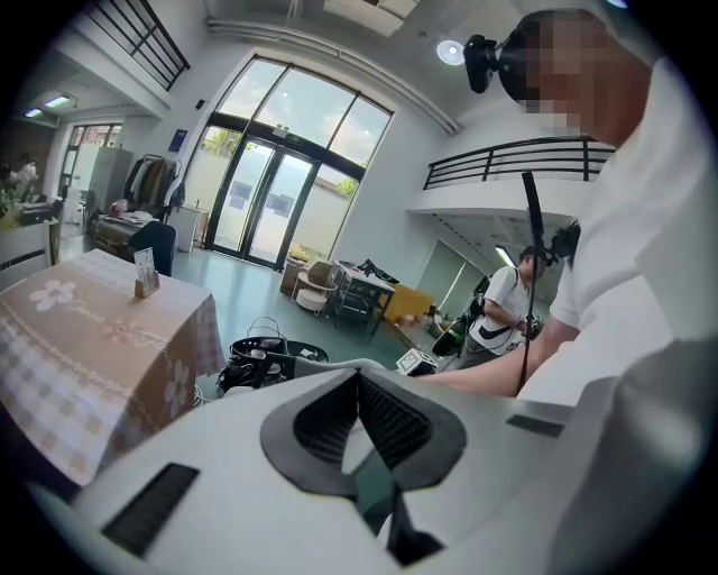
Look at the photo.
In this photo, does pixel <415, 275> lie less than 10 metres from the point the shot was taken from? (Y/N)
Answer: Y
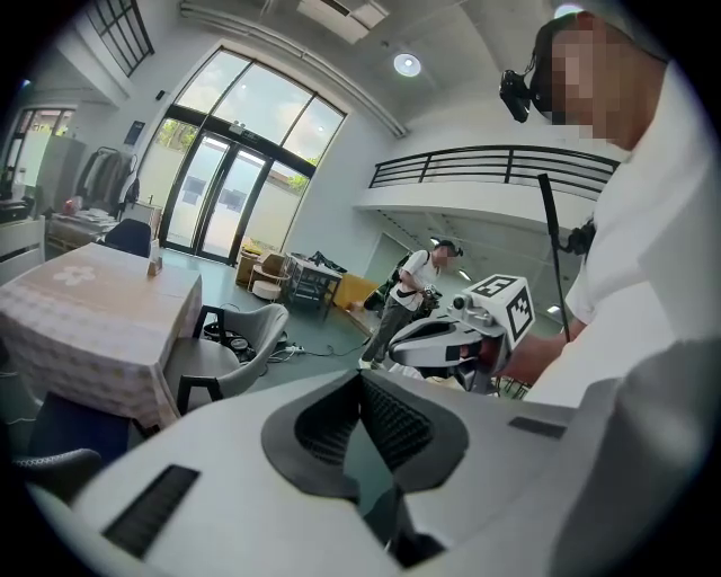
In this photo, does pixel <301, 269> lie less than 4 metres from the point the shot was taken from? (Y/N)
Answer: Y
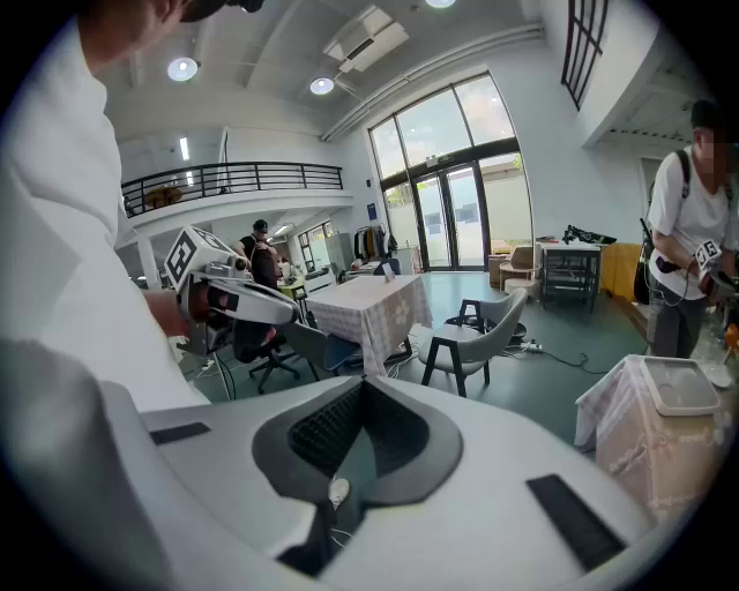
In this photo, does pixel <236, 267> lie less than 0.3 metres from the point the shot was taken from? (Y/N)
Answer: Y
